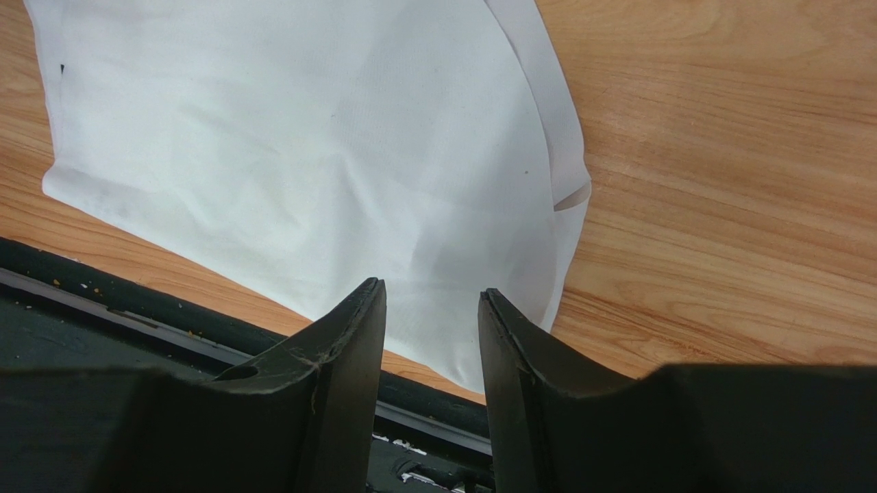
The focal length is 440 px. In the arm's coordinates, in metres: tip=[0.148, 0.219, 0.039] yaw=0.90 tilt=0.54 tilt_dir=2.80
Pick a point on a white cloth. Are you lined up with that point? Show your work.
White cloth: at (309, 139)
Where the gripper would land: (445, 262)
Error right in the image ≈ -0.052 m
Error up in the image ≈ 0.047 m
Image right, in the arm's axes = (cos(yaw), sin(yaw)) = (cos(0.90), sin(0.90)) = (0.622, 0.783)
Image up, in the arm's axes = (-sin(yaw), cos(yaw)) = (-0.783, 0.622)
Move = error right * image right + error up * image up = -0.052 * (0.622, 0.783) + 0.047 * (-0.783, 0.622) = (-0.069, -0.011) m
New position = tip + move = (0.148, 0.219) + (-0.069, -0.011) = (0.079, 0.208) m
Distance to move = sqrt((-0.069)^2 + (-0.011)^2) = 0.070 m
Lined up (within 0.02 m)? 0.070 >= 0.02, so no
